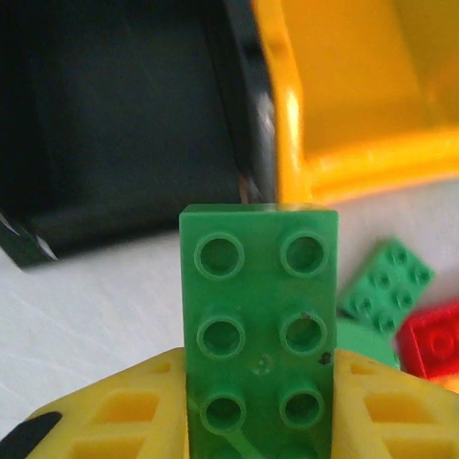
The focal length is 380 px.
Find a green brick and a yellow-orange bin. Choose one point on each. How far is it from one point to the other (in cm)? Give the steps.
Green brick: pixel (258, 263), depth ≈ 7.3 cm
Yellow-orange bin: pixel (399, 93), depth ≈ 22.8 cm
Offset in the image plane ≈ 12.5 cm
Depth offset = 22.8 - 7.3 = 15.5 cm
Total distance = √(offset in the image plane² + depth offset²) = √(12.5² + 15.5²) = 19.9 cm
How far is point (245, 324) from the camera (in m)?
0.07
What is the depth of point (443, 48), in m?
0.20
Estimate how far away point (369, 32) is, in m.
0.23
